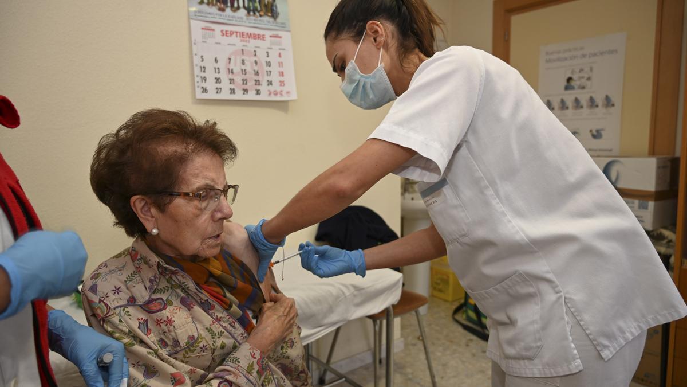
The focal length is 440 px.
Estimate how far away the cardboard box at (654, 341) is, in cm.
232.2
